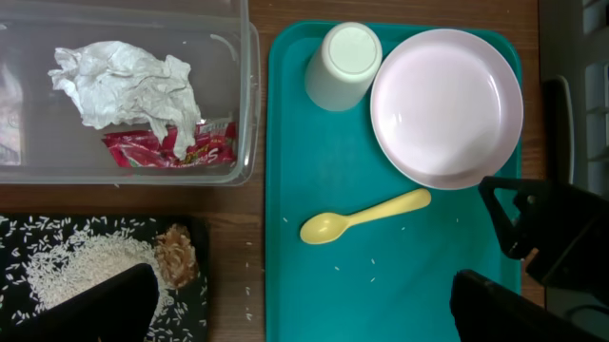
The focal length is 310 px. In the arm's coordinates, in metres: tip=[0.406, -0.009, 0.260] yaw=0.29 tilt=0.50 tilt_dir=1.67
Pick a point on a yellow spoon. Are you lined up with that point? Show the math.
Yellow spoon: pixel (322, 229)
Going straight down, the gripper lands at: (281, 208)
Error right in the picture ≈ 0.046 m
Error up in the picture ≈ -0.022 m
Picture right, in the arm's axes = (cos(yaw), sin(yaw)) = (cos(0.29), sin(0.29)) = (0.958, 0.286)
Picture up, in the arm's axes = (-sin(yaw), cos(yaw)) = (-0.286, 0.958)
Move = error right × picture right + error up × picture up = 0.046 × (0.958, 0.286) + (-0.022) × (-0.286, 0.958) = (0.050, -0.008) m
Target = tip + move = (0.406, -0.009) + (0.050, -0.008) = (0.456, -0.017) m
Length of the move = √(0.050² + (-0.008)²) = 0.051 m
Lined up (within 0.02 m)? 0.051 ≥ 0.02, so no
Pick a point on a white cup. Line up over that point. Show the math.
White cup: pixel (345, 61)
Going straight down, the gripper lands at: (281, 208)
Error right in the picture ≈ 0.053 m
Error up in the picture ≈ 0.141 m
Picture right, in the arm's axes = (cos(yaw), sin(yaw)) = (cos(0.29), sin(0.29)) = (0.958, 0.286)
Picture up, in the arm's axes = (-sin(yaw), cos(yaw)) = (-0.286, 0.958)
Move = error right × picture right + error up × picture up = 0.053 × (0.958, 0.286) + 0.141 × (-0.286, 0.958) = (0.010, 0.150) m
Target = tip + move = (0.406, -0.009) + (0.010, 0.150) = (0.416, 0.141) m
Length of the move = √(0.010² + 0.150²) = 0.150 m
Lined up already (within 0.02 m)? 0.150 ≥ 0.02, so no
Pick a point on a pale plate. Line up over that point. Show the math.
Pale plate: pixel (447, 101)
Going straight down, the gripper lands at: (281, 208)
Error right in the picture ≈ 0.200 m
Error up in the picture ≈ 0.131 m
Picture right, in the arm's axes = (cos(yaw), sin(yaw)) = (cos(0.29), sin(0.29)) = (0.958, 0.286)
Picture up, in the arm's axes = (-sin(yaw), cos(yaw)) = (-0.286, 0.958)
Move = error right × picture right + error up × picture up = 0.200 × (0.958, 0.286) + 0.131 × (-0.286, 0.958) = (0.154, 0.183) m
Target = tip + move = (0.406, -0.009) + (0.154, 0.183) = (0.560, 0.174) m
Length of the move = √(0.154² + 0.183²) = 0.239 m
Lined up already (within 0.02 m)? 0.239 ≥ 0.02, so no
